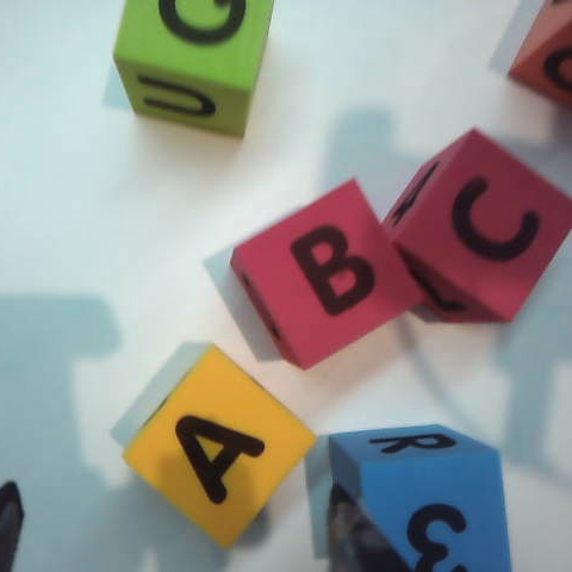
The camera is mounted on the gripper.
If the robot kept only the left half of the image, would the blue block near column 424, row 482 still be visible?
no
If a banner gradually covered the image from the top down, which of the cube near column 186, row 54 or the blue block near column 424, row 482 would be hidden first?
the cube
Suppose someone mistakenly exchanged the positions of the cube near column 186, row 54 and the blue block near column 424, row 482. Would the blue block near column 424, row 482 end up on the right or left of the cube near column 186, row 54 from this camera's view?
left
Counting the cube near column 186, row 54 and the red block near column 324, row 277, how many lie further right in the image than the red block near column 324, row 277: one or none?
none
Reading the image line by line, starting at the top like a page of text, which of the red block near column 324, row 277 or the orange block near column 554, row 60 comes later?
the red block
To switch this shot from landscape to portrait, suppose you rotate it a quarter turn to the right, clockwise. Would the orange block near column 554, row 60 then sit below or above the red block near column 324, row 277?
below
